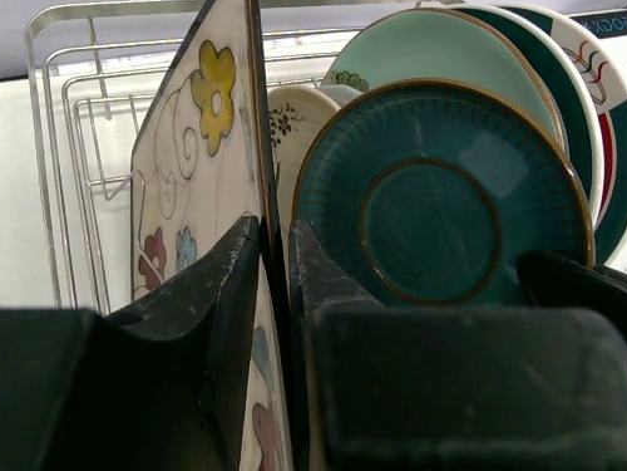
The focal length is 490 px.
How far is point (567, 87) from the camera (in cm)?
24.4
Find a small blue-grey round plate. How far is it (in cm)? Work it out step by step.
Location: (430, 185)
Edges: (295, 192), (583, 192)
Apparent size = 583 − 295 = 288 px
Real size ≈ 13.2 cm
Depth = focal length × real size ÷ apparent size = 490 × 13.2 ÷ 288 = 22.5 cm
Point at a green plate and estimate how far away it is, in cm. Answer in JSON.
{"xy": [416, 43], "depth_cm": 30.0}
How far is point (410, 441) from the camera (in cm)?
2.9
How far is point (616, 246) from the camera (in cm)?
25.4
